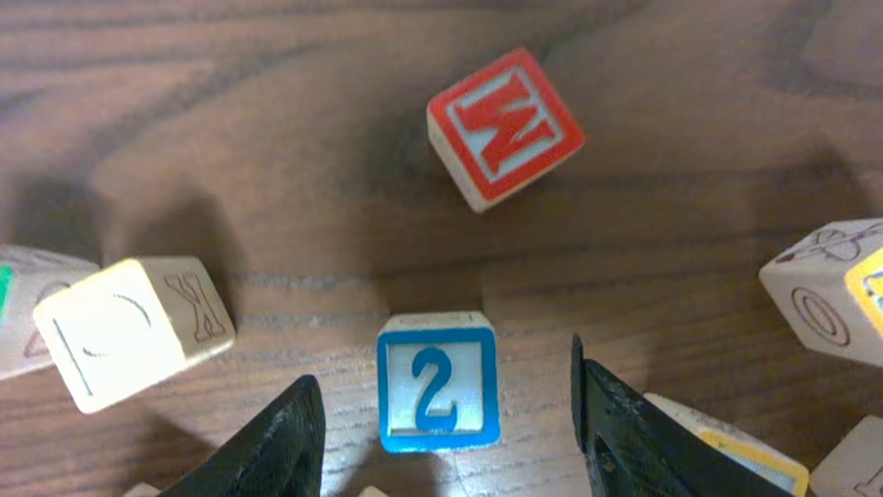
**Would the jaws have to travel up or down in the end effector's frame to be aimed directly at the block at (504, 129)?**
Move the gripper up.

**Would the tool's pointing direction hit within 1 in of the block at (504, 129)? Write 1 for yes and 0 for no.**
0

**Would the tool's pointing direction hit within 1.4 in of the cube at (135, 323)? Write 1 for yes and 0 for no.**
0

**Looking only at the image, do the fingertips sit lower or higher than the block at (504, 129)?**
In the image, the fingertips appear lower than the block at (504, 129).

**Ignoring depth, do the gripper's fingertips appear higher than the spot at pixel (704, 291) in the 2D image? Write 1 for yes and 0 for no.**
0.

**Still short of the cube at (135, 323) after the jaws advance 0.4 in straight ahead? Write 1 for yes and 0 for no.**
1

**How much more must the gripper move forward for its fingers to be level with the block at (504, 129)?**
Around 4.5 cm to go.

